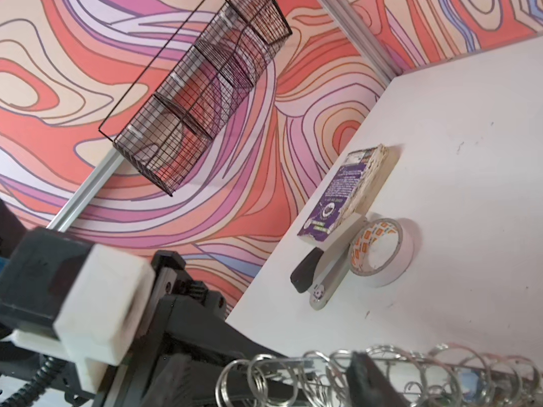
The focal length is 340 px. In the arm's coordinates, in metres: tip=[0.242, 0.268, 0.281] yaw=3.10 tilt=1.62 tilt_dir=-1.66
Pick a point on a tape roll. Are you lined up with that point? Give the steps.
Tape roll: at (381, 251)
Going straight down, the gripper lands: below the image
Error right in the image: about -0.016 m
Error up in the image: about 0.320 m
Image right, in the arm's axes = (cos(yaw), sin(yaw)) = (cos(3.10), sin(3.10)) = (-0.999, 0.042)
Image up, in the arm's axes = (-sin(yaw), cos(yaw)) = (-0.042, -0.999)
Move = error right * image right + error up * image up = -0.016 * (-0.999, 0.042) + 0.320 * (-0.042, -0.999) = (0.003, -0.320) m
Target = tip + move = (0.242, 0.268) + (0.003, -0.320) = (0.245, -0.052) m
Distance to move = sqrt(0.003^2 + (-0.320)^2) = 0.320 m
Lined up (within 0.02 m)? 0.320 >= 0.02, so no
